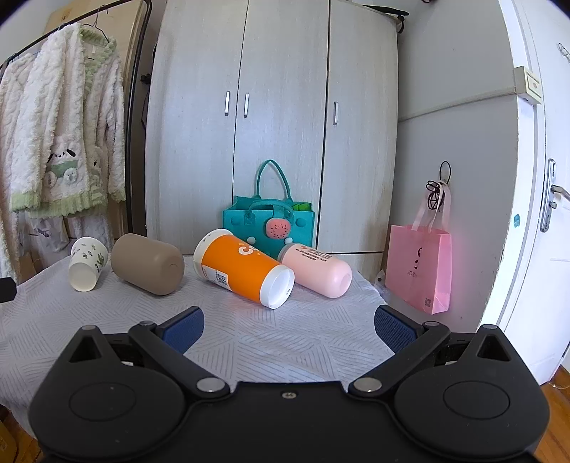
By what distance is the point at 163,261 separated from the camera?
0.326 metres

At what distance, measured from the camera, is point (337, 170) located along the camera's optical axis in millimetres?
1040

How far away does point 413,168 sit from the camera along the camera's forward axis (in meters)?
0.994

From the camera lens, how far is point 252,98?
88.0 cm

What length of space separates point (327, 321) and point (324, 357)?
0.075 meters

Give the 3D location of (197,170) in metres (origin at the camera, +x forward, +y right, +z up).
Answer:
(0.924, -0.343, 0.292)

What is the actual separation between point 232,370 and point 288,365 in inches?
2.19

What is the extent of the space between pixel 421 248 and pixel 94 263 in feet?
2.956

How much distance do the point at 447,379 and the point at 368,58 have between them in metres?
1.253

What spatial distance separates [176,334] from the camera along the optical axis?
0.094 meters

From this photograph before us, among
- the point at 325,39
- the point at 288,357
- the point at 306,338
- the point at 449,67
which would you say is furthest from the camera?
the point at 325,39

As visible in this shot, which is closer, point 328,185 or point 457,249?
point 457,249

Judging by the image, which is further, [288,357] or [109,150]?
[109,150]

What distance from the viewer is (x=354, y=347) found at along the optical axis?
27.8cm

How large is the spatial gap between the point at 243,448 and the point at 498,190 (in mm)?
792

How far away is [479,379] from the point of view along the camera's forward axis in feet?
0.153

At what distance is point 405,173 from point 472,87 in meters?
0.521

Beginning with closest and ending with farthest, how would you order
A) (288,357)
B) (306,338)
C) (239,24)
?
1. (288,357)
2. (306,338)
3. (239,24)

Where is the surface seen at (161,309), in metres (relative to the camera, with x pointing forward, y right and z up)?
(0.312, -0.167, -0.080)

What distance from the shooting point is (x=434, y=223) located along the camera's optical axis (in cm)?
80.7

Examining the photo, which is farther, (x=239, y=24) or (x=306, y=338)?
(x=239, y=24)

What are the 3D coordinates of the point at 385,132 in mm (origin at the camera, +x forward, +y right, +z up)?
(1031, 423, 509)

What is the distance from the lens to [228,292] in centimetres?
37.9
